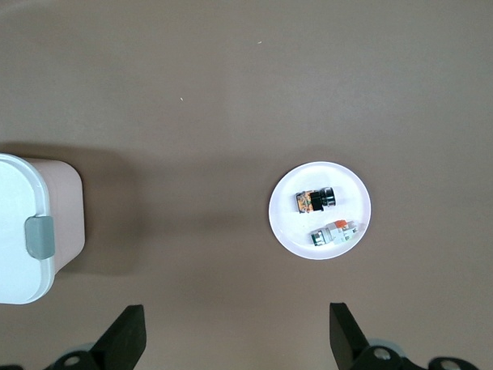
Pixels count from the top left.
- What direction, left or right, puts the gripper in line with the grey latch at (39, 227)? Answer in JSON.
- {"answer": "left"}
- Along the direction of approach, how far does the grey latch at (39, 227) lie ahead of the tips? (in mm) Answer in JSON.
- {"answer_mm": 296}
